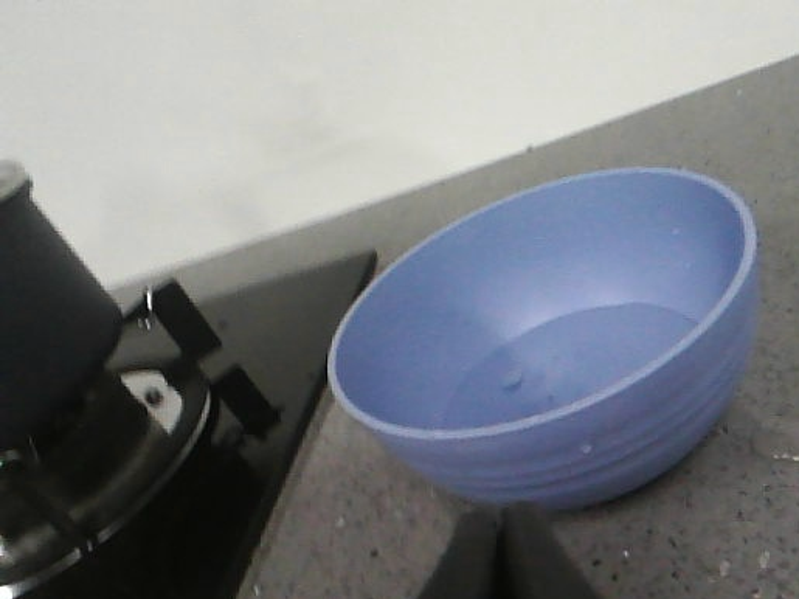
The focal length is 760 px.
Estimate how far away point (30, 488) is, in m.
0.34
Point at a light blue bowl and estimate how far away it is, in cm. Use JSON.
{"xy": [553, 348], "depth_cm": 32.6}
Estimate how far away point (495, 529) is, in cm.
10.4
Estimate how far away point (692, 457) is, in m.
0.27
